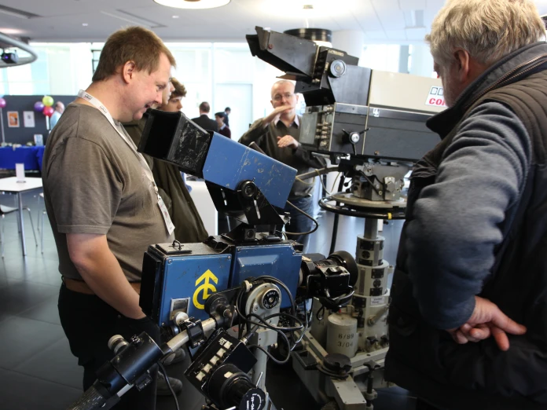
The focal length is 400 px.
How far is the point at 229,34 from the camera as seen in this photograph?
799 cm

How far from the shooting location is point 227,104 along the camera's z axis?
34.8 ft

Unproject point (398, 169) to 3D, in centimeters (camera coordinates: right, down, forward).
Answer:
(54, -15, 170)

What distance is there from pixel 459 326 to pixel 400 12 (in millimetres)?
5976

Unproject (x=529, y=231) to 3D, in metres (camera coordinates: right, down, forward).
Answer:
(0.48, 0.05, 0.73)

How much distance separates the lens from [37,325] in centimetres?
269

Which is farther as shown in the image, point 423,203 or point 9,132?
point 9,132

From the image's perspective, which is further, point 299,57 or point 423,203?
point 299,57

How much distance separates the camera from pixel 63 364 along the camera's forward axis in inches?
89.5

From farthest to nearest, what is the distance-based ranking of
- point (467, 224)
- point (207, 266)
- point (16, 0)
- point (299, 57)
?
1. point (16, 0)
2. point (299, 57)
3. point (207, 266)
4. point (467, 224)

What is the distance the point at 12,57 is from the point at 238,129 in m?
5.10

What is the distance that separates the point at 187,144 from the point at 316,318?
1433 mm

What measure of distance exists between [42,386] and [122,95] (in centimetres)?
171

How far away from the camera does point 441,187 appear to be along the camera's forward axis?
0.69 metres

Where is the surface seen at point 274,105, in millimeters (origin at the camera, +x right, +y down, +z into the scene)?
(9, -671, 2698)

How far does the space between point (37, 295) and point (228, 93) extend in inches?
325

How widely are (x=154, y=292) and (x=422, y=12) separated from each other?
6.22 m

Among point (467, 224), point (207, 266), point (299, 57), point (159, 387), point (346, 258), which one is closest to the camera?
point (467, 224)

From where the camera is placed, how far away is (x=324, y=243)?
4566 mm

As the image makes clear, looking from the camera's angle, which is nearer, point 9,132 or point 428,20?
point 428,20

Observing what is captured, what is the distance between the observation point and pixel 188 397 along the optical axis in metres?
2.02

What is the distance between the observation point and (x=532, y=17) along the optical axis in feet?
2.63

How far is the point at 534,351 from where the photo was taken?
29.8 inches
